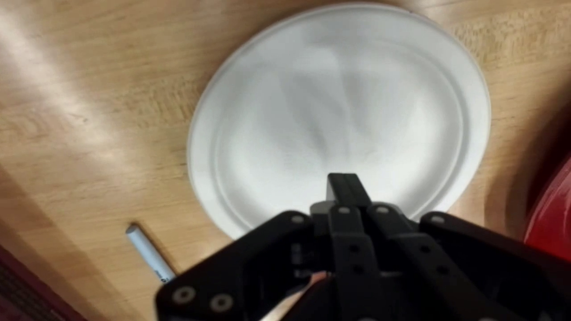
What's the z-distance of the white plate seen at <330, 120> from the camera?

Depth: 172 mm.

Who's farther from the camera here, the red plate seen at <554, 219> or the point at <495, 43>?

Looks like the red plate seen at <554, 219>.

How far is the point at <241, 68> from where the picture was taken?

About 150 mm from the camera.

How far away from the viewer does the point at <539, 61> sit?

165 mm.

